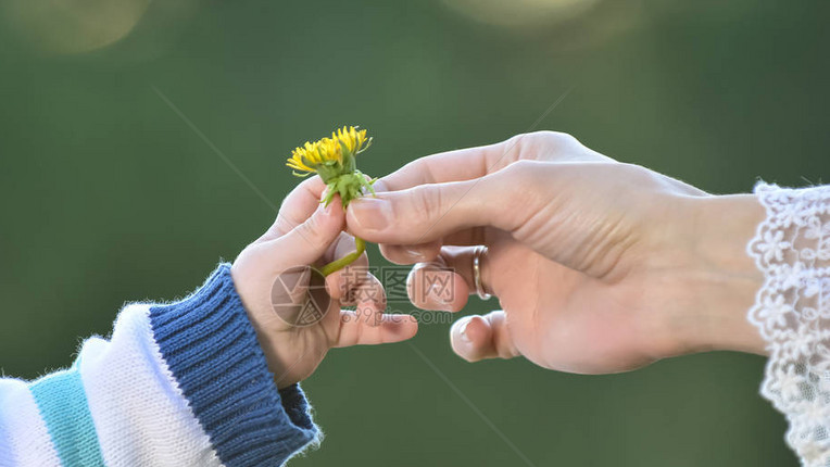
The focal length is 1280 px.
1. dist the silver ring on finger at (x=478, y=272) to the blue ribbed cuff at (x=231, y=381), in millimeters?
131 millimeters
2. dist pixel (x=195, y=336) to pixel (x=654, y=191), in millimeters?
168 millimeters
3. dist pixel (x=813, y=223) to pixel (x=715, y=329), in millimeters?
50 millimeters
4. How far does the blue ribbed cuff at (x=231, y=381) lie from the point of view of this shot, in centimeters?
44.1 centimeters
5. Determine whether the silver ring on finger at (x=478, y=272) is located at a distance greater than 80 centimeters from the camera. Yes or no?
no
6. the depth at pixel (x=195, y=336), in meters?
0.446 meters
